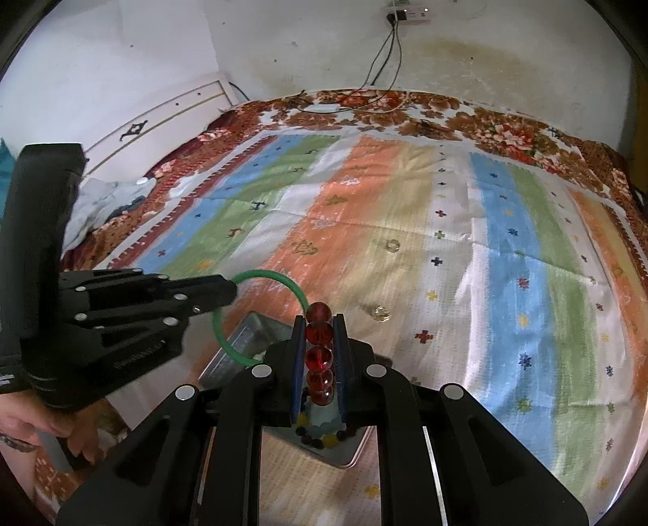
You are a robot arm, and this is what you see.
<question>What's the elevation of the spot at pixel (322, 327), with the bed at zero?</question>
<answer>14.9 centimeters.</answer>
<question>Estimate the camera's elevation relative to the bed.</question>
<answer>25.5 centimeters.</answer>
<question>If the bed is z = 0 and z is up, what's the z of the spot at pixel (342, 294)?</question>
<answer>0.0 centimeters.</answer>
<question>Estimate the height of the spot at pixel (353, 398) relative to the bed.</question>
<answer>17.6 centimeters.</answer>
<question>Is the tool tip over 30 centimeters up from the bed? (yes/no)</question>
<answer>No.</answer>
